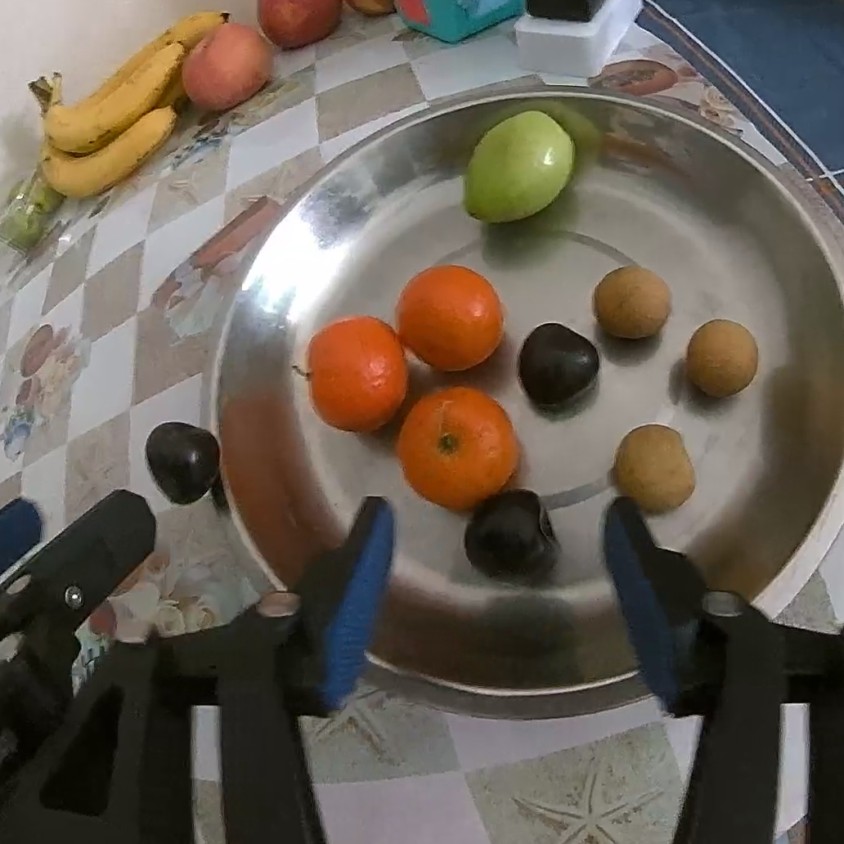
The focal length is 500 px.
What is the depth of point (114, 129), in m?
0.281
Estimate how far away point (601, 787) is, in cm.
11.9
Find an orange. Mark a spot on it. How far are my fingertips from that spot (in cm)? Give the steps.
Where the fingertips would meet: pixel (498, 519), depth ≈ 12.9 cm
Orange: pixel (458, 447), depth ≈ 14.3 cm
Ahead = object depth − fingertip depth = 14.3 − 12.9 = 1.4 cm
Right of the fingertips ≈ -1.1 cm
Down from the fingertips ≈ -1.7 cm
Total distance = √(ahead² + right² + down²) = √(1.4² + (-1.1)² + (-1.7)²) = 2.5 cm
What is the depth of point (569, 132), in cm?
20.0
